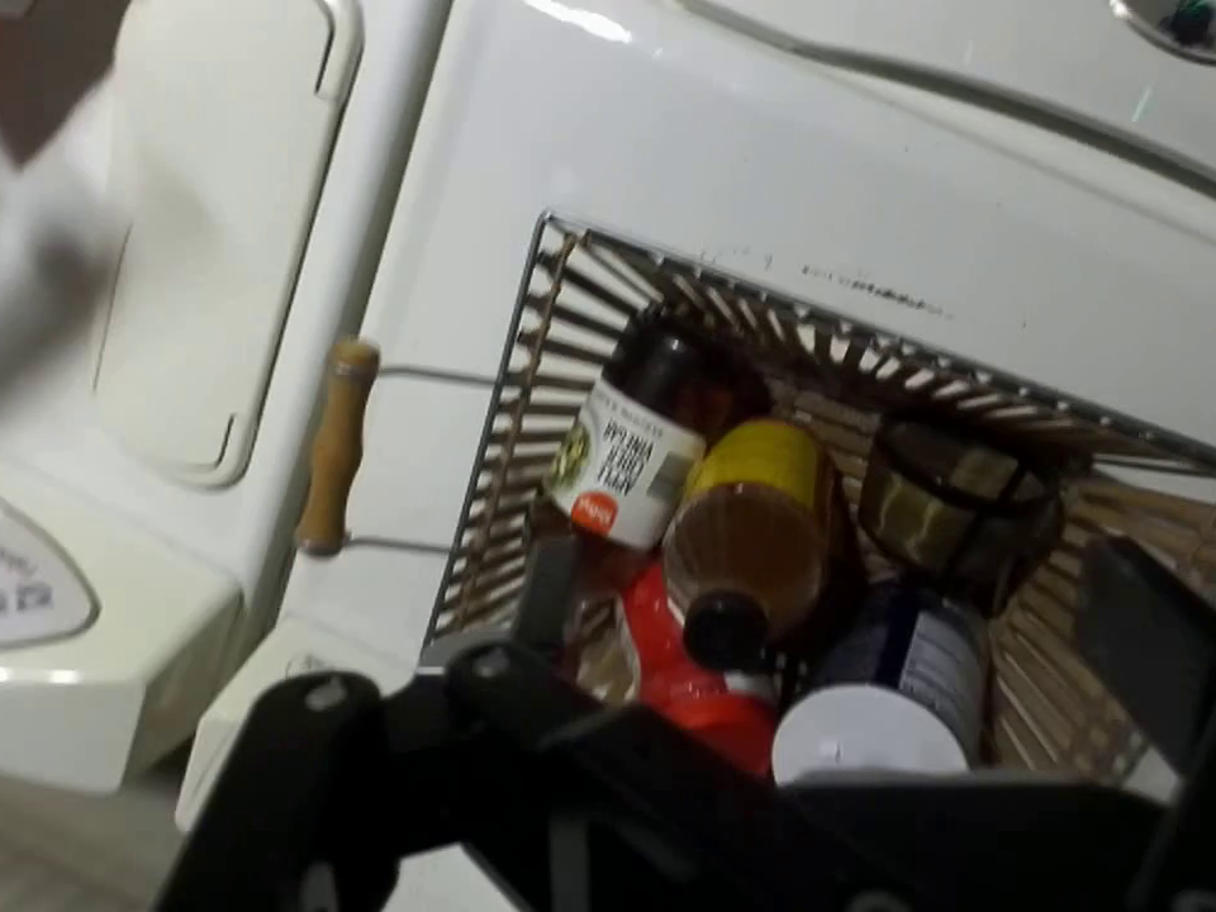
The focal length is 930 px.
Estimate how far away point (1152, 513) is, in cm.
44.9
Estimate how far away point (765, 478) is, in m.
0.388
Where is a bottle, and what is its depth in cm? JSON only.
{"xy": [750, 530], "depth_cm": 36.9}
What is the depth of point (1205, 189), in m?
0.465
